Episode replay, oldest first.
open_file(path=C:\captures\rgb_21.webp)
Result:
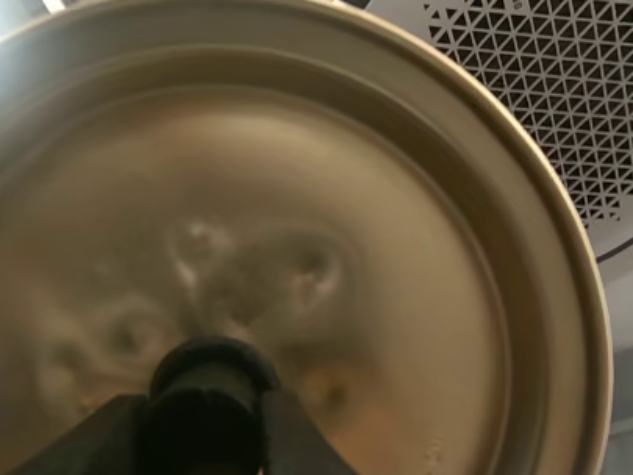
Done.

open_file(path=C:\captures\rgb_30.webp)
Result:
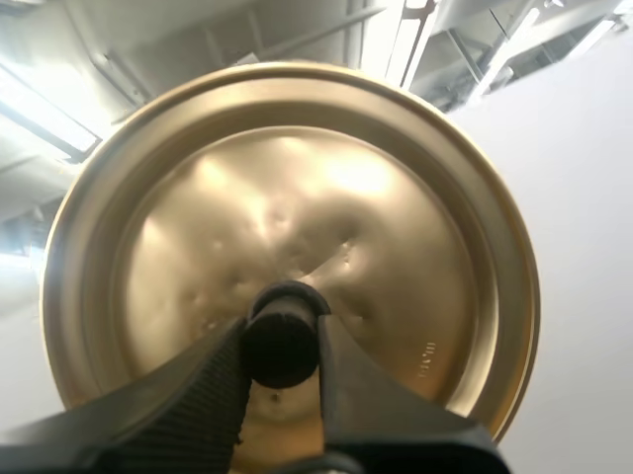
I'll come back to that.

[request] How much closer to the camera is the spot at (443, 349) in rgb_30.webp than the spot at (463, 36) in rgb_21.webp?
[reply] 1.20 metres
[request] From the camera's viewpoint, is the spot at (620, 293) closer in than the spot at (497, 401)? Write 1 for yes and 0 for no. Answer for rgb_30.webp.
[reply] 0
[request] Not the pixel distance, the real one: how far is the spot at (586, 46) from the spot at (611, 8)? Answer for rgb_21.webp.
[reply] Roughly 0.08 metres
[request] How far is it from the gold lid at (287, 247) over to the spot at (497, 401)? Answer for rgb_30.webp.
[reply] Roughly 0.10 metres
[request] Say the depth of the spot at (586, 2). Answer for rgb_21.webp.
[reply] Roughly 1.34 metres
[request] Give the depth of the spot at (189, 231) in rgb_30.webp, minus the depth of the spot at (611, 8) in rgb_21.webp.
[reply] -1.21 metres
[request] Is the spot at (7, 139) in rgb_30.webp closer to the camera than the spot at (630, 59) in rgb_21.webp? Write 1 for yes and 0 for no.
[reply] 0
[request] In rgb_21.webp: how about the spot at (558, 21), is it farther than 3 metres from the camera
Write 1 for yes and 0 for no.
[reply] 0
